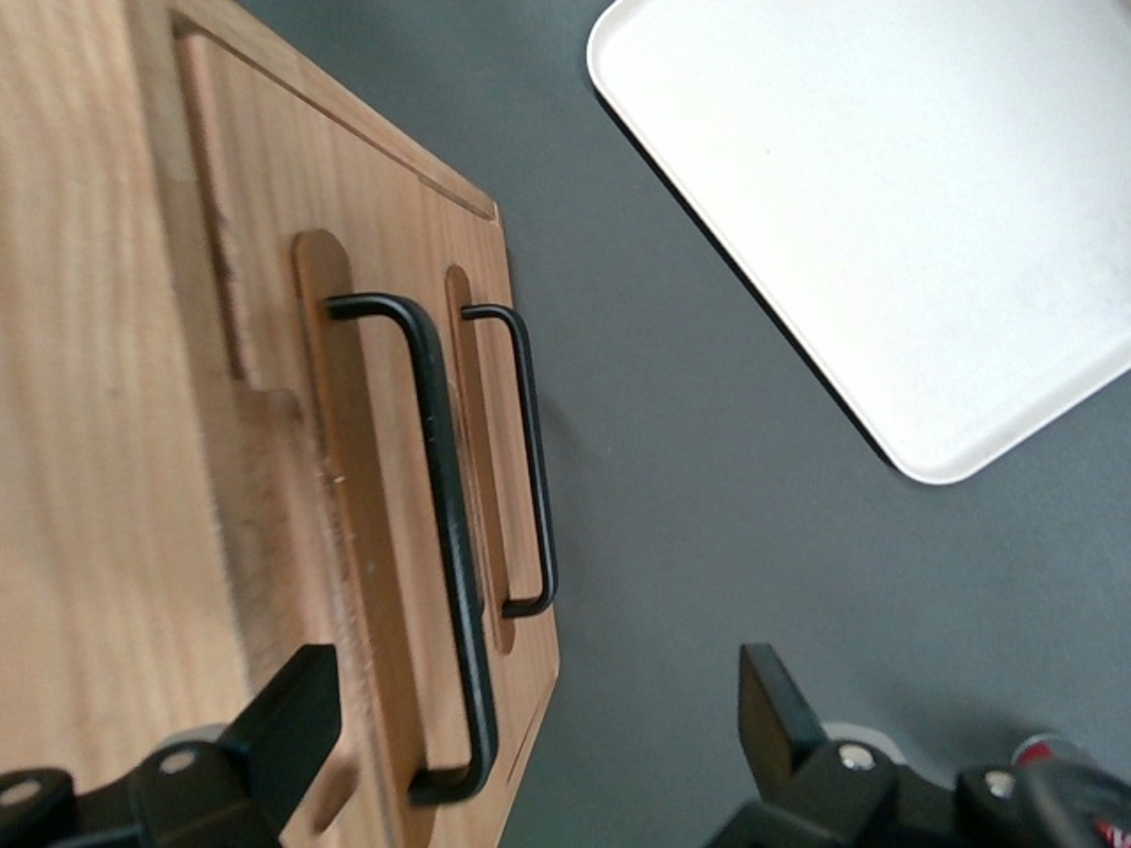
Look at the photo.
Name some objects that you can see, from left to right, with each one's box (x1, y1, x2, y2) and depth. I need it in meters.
1. wooden cabinet: [0, 0, 557, 848], 0.175 m
2. white tray: [588, 0, 1131, 484], 0.430 m

